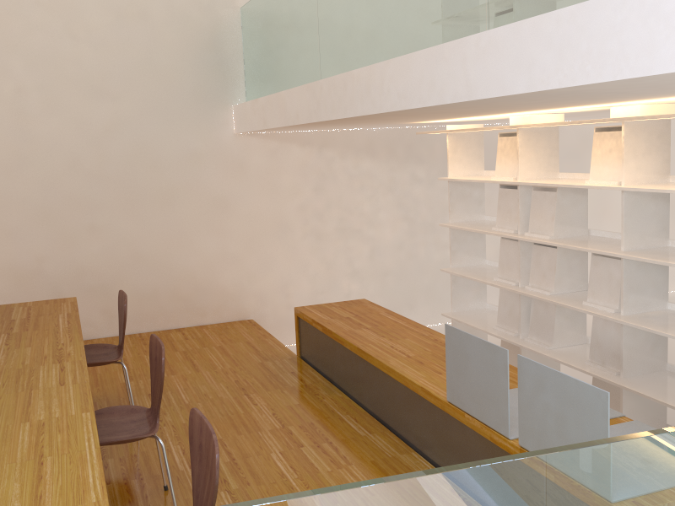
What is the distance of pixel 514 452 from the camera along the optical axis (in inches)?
105

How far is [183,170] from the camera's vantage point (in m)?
5.97

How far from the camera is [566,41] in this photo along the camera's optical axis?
2112 mm

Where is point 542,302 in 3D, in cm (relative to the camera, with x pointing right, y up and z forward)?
(124, -30, 451)

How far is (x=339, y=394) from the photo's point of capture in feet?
14.1

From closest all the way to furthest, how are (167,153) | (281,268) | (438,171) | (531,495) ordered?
(531,495) < (167,153) < (281,268) < (438,171)

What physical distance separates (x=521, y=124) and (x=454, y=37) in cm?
170

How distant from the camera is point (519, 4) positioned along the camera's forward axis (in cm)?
249

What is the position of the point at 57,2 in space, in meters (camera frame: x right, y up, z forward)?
(-2.06, 1.85, 5.50)

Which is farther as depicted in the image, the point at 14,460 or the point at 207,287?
the point at 207,287

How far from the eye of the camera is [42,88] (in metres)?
5.54

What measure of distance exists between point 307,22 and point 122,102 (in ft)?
6.39

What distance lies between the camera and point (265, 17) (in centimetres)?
533

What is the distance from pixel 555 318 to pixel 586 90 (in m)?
2.30

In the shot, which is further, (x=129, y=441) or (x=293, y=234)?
(x=293, y=234)

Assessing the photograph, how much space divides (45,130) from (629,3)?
15.5 ft

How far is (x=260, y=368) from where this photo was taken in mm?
4866

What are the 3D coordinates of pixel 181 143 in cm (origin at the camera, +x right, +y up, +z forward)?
(-123, 87, 594)

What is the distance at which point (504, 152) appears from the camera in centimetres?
472

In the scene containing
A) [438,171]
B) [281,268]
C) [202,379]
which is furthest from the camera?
[438,171]

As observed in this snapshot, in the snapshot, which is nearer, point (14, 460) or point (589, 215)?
point (14, 460)

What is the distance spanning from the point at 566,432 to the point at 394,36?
75.5 inches

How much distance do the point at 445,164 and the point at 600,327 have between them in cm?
303
